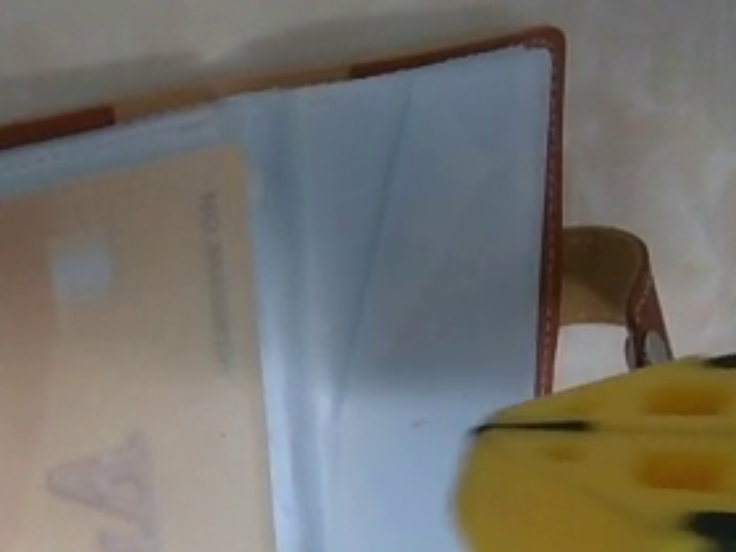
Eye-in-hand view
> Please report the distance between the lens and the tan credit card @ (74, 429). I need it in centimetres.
13.4
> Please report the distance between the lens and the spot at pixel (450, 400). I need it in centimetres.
19.2
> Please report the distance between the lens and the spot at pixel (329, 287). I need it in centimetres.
16.6
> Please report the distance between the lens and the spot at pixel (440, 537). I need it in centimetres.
19.6
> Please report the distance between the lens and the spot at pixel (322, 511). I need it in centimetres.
17.1
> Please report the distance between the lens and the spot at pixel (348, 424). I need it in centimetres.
17.2
